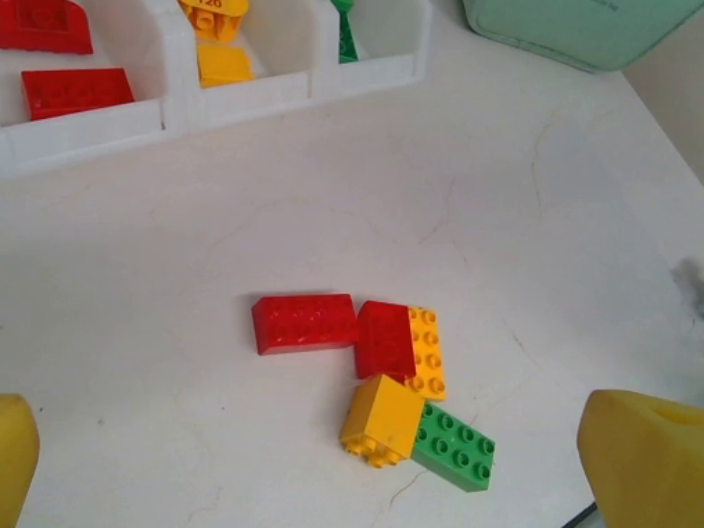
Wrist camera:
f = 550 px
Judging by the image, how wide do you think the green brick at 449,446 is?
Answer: around 3.6 cm
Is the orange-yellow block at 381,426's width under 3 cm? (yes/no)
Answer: no
